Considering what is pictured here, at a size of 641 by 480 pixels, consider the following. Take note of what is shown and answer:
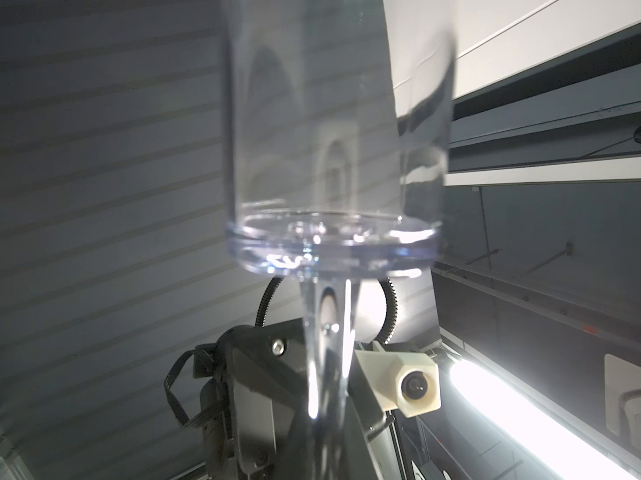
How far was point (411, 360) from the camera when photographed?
206mm

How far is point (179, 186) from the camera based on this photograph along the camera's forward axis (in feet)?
1.84

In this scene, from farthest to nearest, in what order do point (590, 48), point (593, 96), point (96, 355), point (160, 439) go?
point (593, 96), point (590, 48), point (160, 439), point (96, 355)

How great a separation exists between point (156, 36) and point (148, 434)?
718 mm

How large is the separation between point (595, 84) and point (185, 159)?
2132 mm

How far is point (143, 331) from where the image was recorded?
1.892 feet

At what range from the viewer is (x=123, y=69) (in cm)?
51.3

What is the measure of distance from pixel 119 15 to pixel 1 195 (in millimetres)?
339

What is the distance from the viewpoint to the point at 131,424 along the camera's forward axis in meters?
0.59

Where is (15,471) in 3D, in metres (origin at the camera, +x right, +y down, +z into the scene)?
(-0.551, 0.390, 0.531)

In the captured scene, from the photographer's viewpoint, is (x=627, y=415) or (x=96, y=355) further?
(x=627, y=415)

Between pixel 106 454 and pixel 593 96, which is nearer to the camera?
pixel 106 454

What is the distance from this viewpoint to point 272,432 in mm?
164

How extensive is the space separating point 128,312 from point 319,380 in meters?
0.61

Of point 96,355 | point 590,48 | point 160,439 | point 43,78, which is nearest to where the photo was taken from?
point 43,78

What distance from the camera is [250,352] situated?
0.15m

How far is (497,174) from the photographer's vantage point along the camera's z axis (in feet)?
5.88

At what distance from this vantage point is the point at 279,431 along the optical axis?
0.17 meters

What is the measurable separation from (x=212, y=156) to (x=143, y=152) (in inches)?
4.60

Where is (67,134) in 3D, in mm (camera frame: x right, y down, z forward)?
(-424, -167, 502)

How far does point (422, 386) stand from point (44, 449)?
741 millimetres

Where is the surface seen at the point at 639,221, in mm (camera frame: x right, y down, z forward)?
(1970, -108, 1795)

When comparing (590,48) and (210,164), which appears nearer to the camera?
(210,164)
